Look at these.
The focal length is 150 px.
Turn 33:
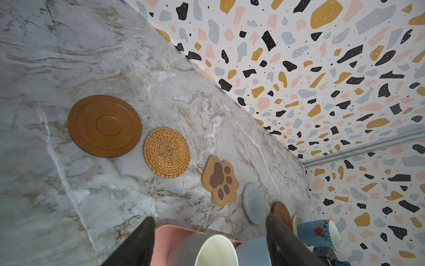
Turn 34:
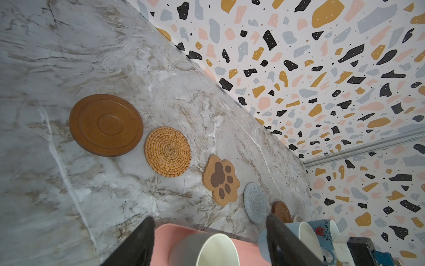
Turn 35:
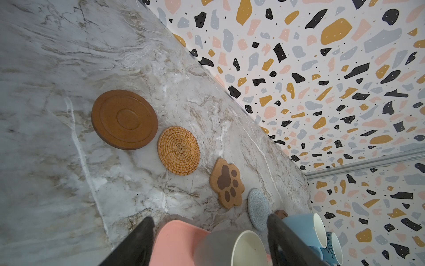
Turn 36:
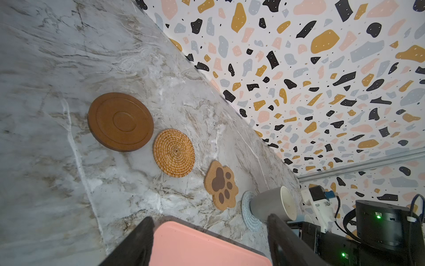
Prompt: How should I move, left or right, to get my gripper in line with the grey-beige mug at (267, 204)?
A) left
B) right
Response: B)

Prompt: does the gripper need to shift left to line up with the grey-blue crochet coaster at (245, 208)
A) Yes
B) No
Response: B)

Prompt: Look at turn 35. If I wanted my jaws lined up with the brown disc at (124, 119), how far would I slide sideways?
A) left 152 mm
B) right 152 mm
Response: A)

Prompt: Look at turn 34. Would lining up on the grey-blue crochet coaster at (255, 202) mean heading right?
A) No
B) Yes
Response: B)

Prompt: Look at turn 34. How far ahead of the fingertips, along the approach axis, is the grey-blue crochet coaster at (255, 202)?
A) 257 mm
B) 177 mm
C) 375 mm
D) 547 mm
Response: A)

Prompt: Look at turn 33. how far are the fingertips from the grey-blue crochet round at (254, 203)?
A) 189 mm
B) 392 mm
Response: B)

